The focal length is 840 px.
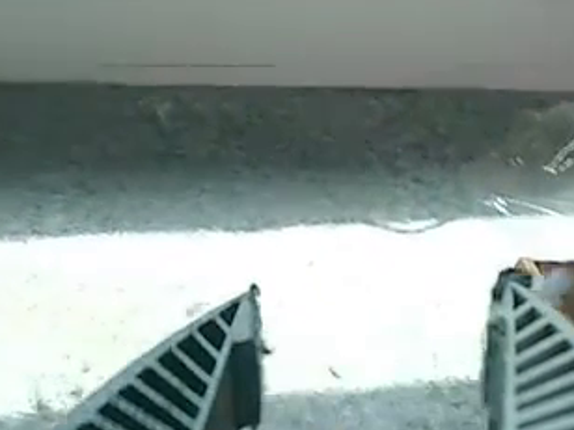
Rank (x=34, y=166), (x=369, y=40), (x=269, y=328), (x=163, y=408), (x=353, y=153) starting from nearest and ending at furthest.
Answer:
(x=163, y=408) < (x=269, y=328) < (x=34, y=166) < (x=353, y=153) < (x=369, y=40)

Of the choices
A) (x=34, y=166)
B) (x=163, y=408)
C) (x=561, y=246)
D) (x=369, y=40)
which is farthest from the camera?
(x=369, y=40)

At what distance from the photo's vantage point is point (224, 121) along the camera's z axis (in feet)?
1.537

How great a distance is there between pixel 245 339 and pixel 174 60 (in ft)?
1.247

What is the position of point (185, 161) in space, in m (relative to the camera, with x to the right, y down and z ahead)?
(-0.052, -0.028, 0.434)

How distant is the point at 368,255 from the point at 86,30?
19.6cm

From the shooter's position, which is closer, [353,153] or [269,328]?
[269,328]

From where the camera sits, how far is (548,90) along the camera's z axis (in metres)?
0.574

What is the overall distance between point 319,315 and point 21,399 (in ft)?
0.414

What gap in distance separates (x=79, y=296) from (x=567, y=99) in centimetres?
37.5

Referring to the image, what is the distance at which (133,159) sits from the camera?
42.6cm

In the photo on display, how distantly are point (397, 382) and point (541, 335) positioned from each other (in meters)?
0.237

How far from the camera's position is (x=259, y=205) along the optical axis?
416 mm

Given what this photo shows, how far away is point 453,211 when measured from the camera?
44.4cm

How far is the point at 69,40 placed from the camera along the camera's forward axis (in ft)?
1.489

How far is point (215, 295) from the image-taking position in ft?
1.184

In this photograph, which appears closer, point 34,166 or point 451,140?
point 34,166

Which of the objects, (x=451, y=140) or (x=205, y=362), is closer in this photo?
(x=205, y=362)

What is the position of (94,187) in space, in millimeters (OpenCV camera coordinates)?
(-92, -13, 402)

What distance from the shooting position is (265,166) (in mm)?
443

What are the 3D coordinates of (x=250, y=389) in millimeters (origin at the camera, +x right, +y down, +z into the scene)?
(-5, 25, 123)

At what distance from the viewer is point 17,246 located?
0.361 meters

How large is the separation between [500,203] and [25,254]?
0.814 ft
